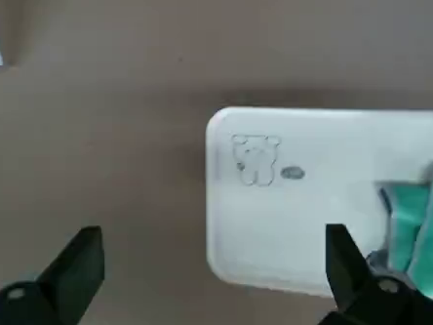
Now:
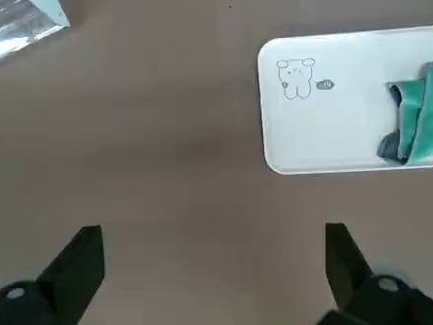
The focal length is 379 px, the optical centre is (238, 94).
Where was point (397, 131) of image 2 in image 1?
[385, 250]
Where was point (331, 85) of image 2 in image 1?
[300, 174]
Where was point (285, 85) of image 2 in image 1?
[241, 167]
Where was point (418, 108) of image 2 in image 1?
[417, 226]
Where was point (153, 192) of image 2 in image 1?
hidden
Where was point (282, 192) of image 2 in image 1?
[228, 303]
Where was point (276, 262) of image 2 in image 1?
out of view
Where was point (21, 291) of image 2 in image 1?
on the gripper
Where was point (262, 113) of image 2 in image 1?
[209, 199]
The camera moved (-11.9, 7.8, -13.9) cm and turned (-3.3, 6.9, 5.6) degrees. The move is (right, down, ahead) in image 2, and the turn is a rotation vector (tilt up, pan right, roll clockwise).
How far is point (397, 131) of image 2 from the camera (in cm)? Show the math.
Same point in image 1: (385, 250)
Lens distortion: small
Without the rotation = (385, 250) rotated by (3.3, -6.9, -5.6) degrees = (345, 208)
Shift in y = 208 - 131 = 77 px
Pixels from centre = 208 - 94 = 114 px
Depth = (focal length × move down - pixels from centre × move ahead) / shift = (379 × 7.8 - 114 × (-13.9)) / 77 = (2956.2 - (-1584.6)) / 77 = 4540.8 / 77 = 59.0 cm
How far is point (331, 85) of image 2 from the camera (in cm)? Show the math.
Same point in image 1: (300, 174)
Lens distortion: small
Without the rotation = (300, 174) rotated by (3.3, -6.9, -5.6) degrees = (260, 146)
Shift in x = 260 - 331 = -71 px
Pixels from centre = 260 - 238 = 22 px
Depth = (focal length × move right - pixels from centre × move ahead) / shift = (379 × (-11.9) - 22 × (-13.9)) / (-71) = (-4510.1 - (-305.8)) / (-71) = -4204.3 / (-71) = 59.2 cm
